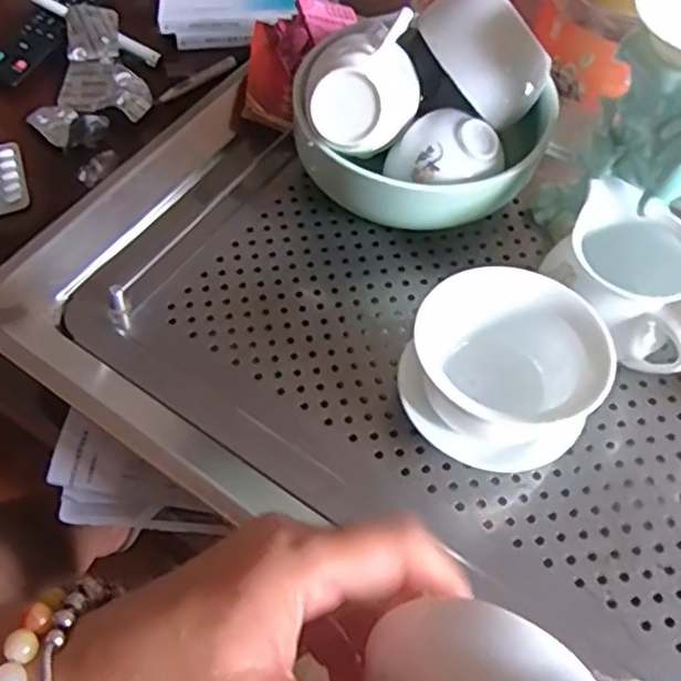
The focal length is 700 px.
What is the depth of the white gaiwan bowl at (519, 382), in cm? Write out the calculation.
Opposite edges: (398, 368), (617, 368)
True span ≈ 11.6 cm
Apparent span = 617 - 398 = 219 px
Depth = focal length · true span / apparent span = 700 · 11.6 / 219 = 37.1 cm
